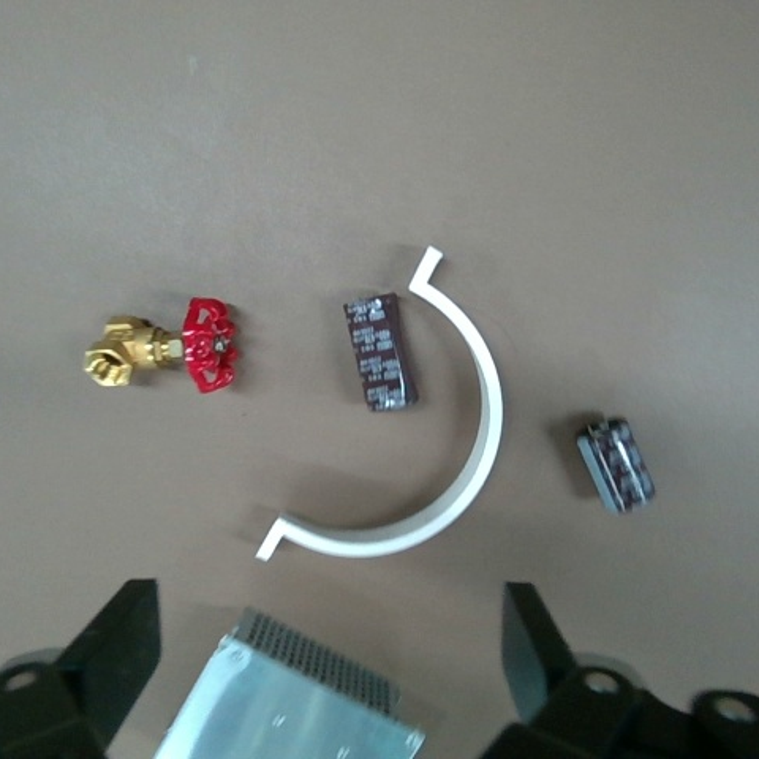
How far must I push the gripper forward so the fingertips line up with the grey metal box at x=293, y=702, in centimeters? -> 17.2 cm
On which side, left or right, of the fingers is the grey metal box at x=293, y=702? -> left
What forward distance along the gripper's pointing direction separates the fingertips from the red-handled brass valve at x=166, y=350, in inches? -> 6.7 in
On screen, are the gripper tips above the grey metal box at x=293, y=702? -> yes
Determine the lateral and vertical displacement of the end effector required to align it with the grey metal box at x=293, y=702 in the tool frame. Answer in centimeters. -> left by 3.3 cm and down by 13.4 cm
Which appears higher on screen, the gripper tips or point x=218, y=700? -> the gripper tips
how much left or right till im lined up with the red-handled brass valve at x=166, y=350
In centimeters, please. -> left by 9.8 cm
